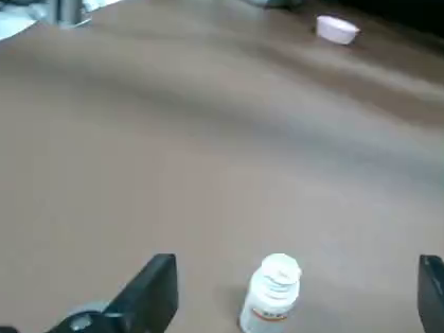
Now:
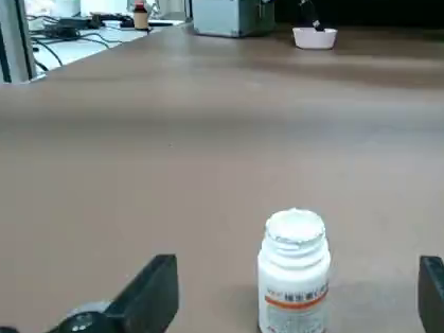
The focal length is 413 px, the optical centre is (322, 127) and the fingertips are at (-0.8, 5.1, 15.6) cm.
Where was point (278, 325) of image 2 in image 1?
[253, 327]
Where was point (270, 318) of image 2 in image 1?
[249, 321]
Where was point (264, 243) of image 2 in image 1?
[256, 273]
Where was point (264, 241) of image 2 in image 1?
[257, 271]
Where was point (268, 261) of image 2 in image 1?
[257, 287]
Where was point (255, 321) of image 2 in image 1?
[237, 317]
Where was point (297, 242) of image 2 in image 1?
[279, 282]
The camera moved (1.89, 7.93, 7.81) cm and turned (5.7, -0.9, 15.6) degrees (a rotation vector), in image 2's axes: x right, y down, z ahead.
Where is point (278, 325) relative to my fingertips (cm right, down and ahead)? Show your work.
Match in image 1: (253, 327)
Lens distortion: small
With the camera's turn undone = (253, 327) rotated by (-5.7, 0.9, -15.6) degrees = (321, 391)
Shift in y = 391 - 325 = 66 px
Pixels from centre = 391 - 127 = 264 px
Depth = (focal length × move down - pixels from centre × move ahead) / shift = (413 × 7.93 - 264 × 7.81) / 66 = (3275.09 - 2061.84) / 66 = 1213.25 / 66 = 18.4 cm
Right of the camera = (x - centre x) × depth / focal length = (278 - 322) × 18.4 / 413 = -2.0 cm
Down from the camera = (y - centre y) × depth / focal length = (325 - 127) × 18.4 / 413 = 8.8 cm
Offset = (right, down, depth) - fingertips = (-2.0, 8.8, 18.4) - (-0.8, 5.1, 15.6) = (-1.2, 3.7, 2.8) cm
Between the fingers? no
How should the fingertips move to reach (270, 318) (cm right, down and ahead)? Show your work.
Match in image 1: (249, 321)
Lens distortion: small
With the camera's turn undone = (249, 321) rotated by (-5.7, 0.9, -15.6) degrees = (315, 386)
Shift in y = 386 - 318 = 68 px
Pixels from centre = 386 - 127 = 259 px
Depth = (focal length × move down - pixels from centre × move ahead) / shift = (413 × 7.93 - 259 × 7.81) / 68 = (3275.09 - 2022.79) / 68 = 1252.3 / 68 = 18.4 cm
Right of the camera = (x - centre x) × depth / focal length = (270 - 322) × 18.4 / 413 = -2.3 cm
Down from the camera = (y - centre y) × depth / focal length = (318 - 127) × 18.4 / 413 = 8.5 cm
Offset = (right, down, depth) - fingertips = (-2.3, 8.5, 18.4) - (-0.8, 5.1, 15.6) = (-1.5, 3.4, 2.8) cm
Between the fingers? no
